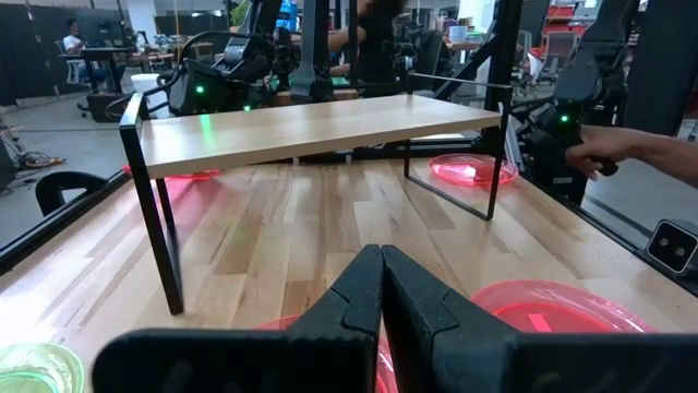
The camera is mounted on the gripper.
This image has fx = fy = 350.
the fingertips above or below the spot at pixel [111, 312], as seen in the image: above
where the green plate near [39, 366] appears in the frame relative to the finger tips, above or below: below
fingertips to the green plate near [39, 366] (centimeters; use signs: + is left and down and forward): [26, 17, 12]
